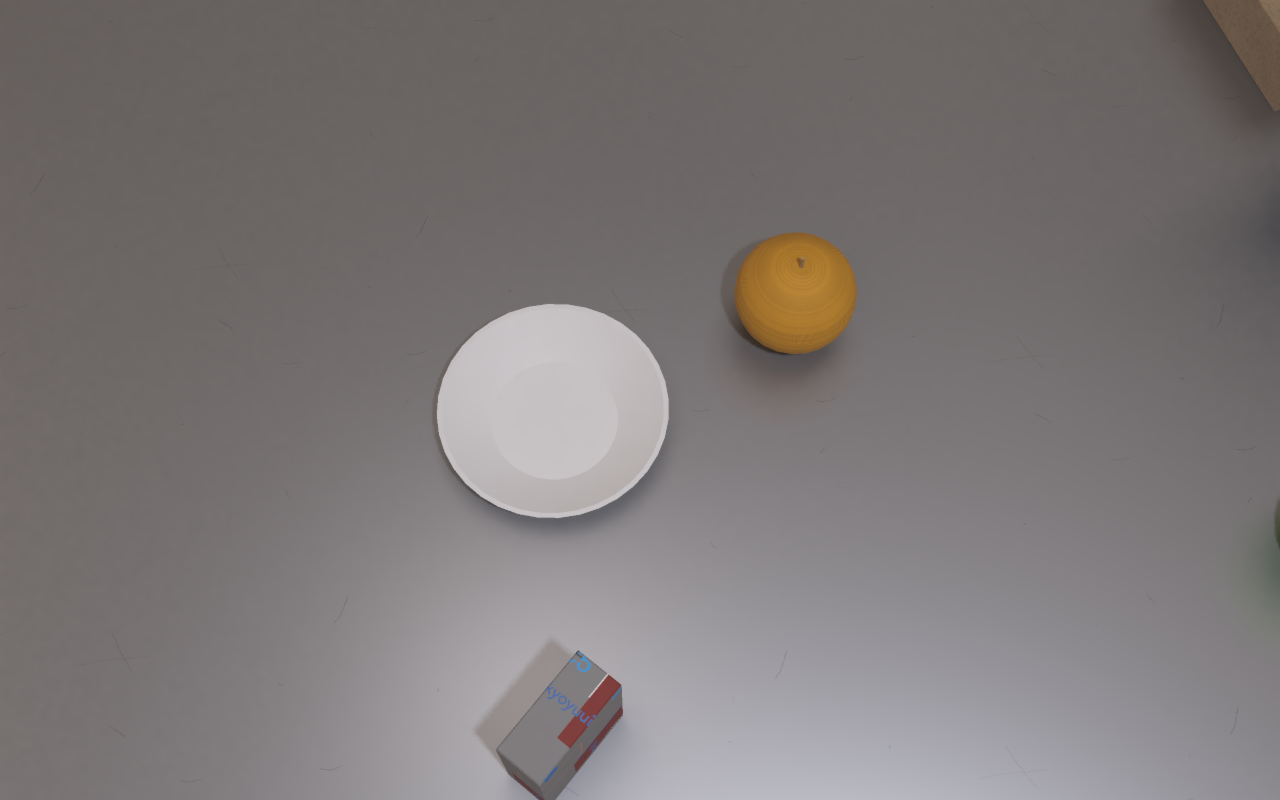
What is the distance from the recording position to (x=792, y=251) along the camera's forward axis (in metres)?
0.879

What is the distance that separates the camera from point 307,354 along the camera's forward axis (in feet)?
3.039

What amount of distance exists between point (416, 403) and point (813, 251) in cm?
26.4

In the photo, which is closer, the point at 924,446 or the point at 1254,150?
the point at 924,446

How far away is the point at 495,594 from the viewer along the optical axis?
0.865 metres

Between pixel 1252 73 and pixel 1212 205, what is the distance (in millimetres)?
112

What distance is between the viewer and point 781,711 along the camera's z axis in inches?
33.01

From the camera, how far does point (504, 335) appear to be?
91.2 cm

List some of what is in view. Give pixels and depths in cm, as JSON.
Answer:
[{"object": "plate", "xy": [552, 410], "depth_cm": 90.7}]

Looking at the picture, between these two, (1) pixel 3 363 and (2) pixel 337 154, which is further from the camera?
(2) pixel 337 154

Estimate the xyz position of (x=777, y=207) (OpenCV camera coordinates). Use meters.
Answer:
(0.092, -0.128, 0.969)

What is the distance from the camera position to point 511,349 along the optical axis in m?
0.915

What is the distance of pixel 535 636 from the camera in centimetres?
85.5

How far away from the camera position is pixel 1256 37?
991 millimetres

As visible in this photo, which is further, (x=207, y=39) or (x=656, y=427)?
(x=207, y=39)

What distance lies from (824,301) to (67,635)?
0.488 metres

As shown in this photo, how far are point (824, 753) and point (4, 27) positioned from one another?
74.7cm

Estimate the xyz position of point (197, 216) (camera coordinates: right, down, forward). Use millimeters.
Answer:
(-293, -122, 966)
